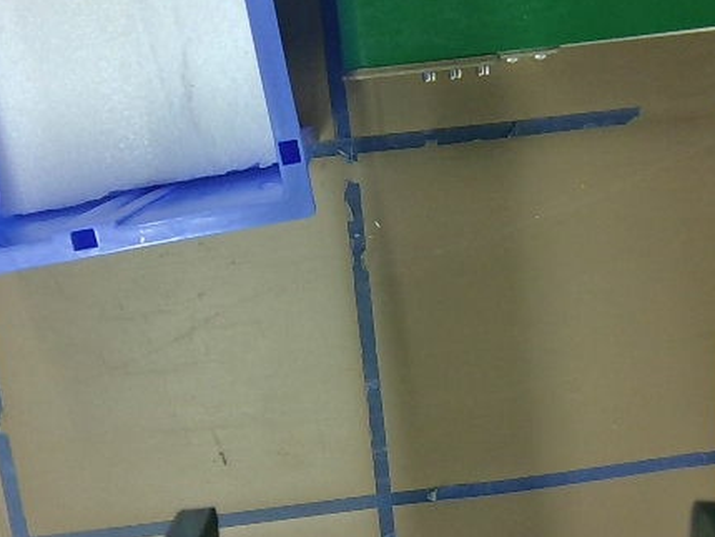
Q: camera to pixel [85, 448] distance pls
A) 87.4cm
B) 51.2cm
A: B
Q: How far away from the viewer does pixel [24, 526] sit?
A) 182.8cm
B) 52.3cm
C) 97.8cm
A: B
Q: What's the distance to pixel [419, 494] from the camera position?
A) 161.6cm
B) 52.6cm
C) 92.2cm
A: B
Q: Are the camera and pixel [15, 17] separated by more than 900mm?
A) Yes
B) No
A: B
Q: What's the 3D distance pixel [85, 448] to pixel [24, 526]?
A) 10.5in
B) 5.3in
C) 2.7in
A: C
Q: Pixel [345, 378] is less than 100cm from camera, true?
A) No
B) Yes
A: B
